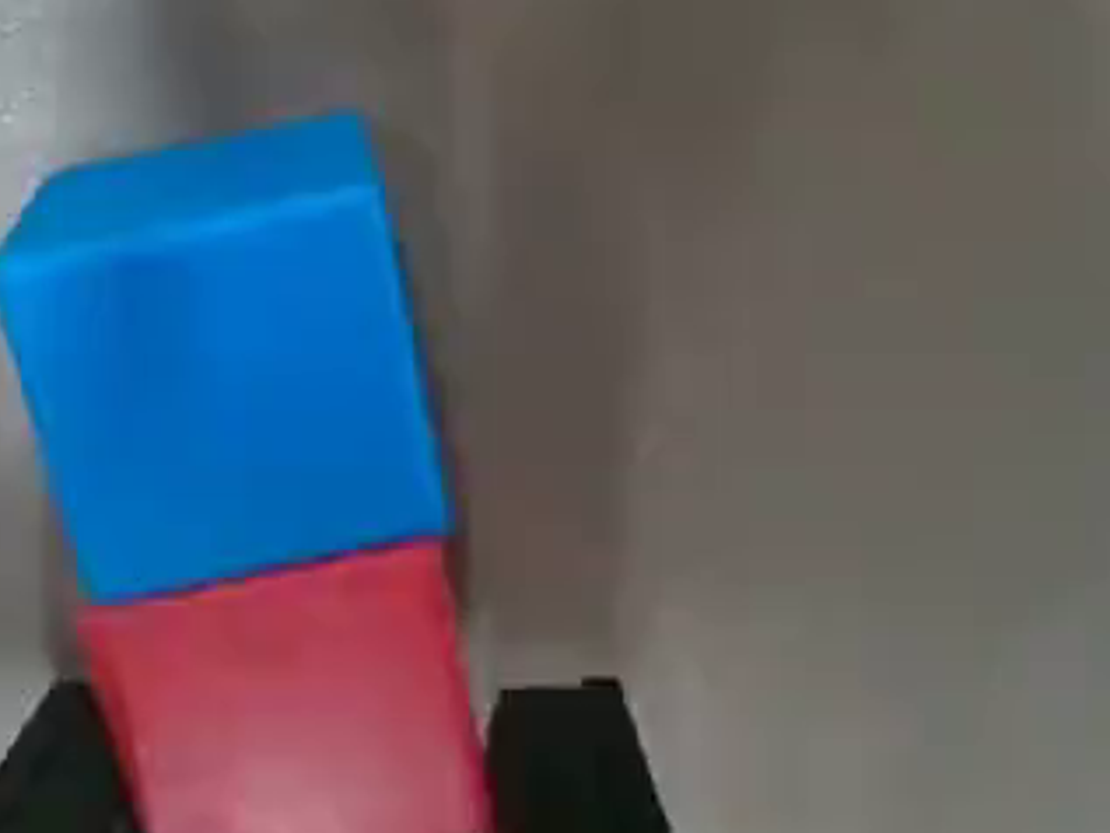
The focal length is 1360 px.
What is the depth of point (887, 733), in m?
0.176
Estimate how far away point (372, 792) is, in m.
0.127
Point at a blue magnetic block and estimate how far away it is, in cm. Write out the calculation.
Pixel: (197, 299)
Endpoints: (30, 400), (407, 318)
Apparent size = √((407 - 30)² + (400 - 318)²) = 386 px
Physical size ≈ 3.3 cm
Depth = focal length × physical size / apparent size = 1360 × 3.3 / 386 = 11.6 cm
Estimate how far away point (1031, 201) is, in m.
0.154
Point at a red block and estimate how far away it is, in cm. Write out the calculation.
Pixel: (292, 719)
Endpoints: (121, 758), (467, 687)
Apparent size = √((467 - 121)² + (758 - 687)²) = 353 px
Physical size ≈ 3.3 cm
Depth = focal length × physical size / apparent size = 1360 × 3.3 / 353 = 12.7 cm
